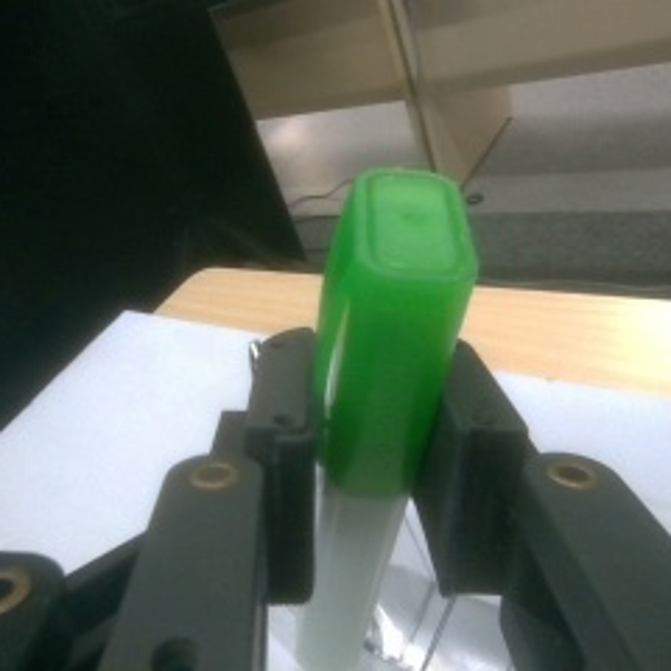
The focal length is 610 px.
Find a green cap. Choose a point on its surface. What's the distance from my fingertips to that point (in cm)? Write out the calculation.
Where the fingertips would meet: at (354, 371), depth ~ 11.2 cm
Green cap: at (401, 278), depth ~ 7.1 cm
Ahead = object depth - fingertip depth = 7.1 - 11.2 = -4.1 cm
Right of the fingertips ~ 0.2 cm
Down from the fingertips ~ -1.3 cm
Straight-line distance = sqrt(ahead**2 + right**2 + down**2) = sqrt((-4.1)**2 + 0.2**2 + (-1.3)**2) = 4.3 cm
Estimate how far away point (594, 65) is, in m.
1.414
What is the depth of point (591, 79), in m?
2.141
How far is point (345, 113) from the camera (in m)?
2.699
